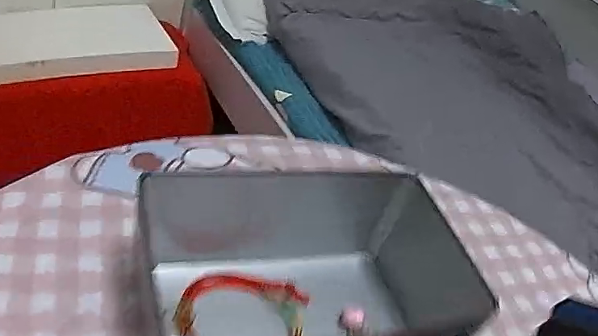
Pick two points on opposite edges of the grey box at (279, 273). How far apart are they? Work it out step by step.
Real size ≈ 16.2 cm
Opposite edges: (148, 272), (481, 277)
Size in the image = √((481 − 148)² + (277 − 272)²) = 333 px
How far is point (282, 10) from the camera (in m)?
1.081
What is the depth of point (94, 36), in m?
1.015
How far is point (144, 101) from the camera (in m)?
1.045
